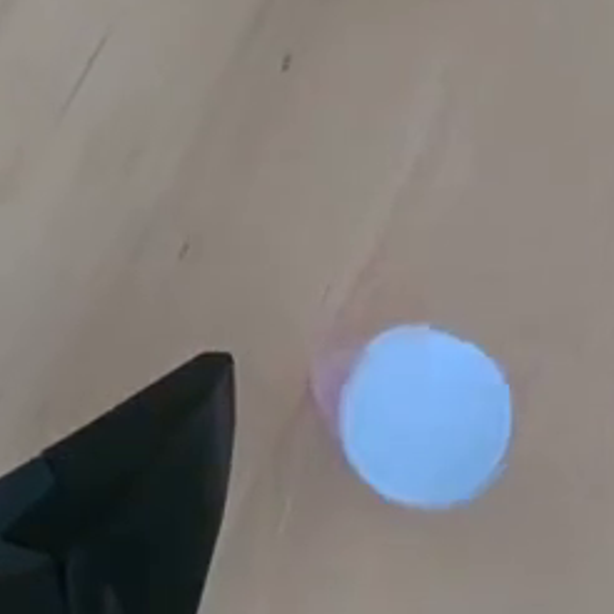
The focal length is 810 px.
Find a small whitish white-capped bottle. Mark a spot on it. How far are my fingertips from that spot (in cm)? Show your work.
Where the fingertips would meet: at (431, 404), depth ≈ 10.9 cm
Small whitish white-capped bottle: at (408, 388), depth ≈ 12.2 cm
Forward = object depth − fingertip depth = 12.2 − 10.9 = 1.3 cm
Right of the fingertips ≈ -0.2 cm
Down from the fingertips ≈ 0.0 cm
Distance = √(forward² + right² + down²) = √(1.3² + (-0.2)² + 0.0²) = 1.3 cm
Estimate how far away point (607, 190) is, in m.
0.19
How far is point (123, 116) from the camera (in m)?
0.18
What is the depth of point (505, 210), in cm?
19.0
